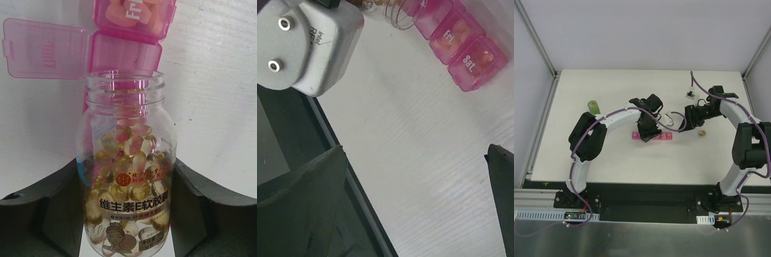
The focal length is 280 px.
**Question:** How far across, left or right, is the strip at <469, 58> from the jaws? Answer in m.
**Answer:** right by 0.039 m

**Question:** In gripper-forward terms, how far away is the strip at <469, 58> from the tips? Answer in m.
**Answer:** 0.091 m

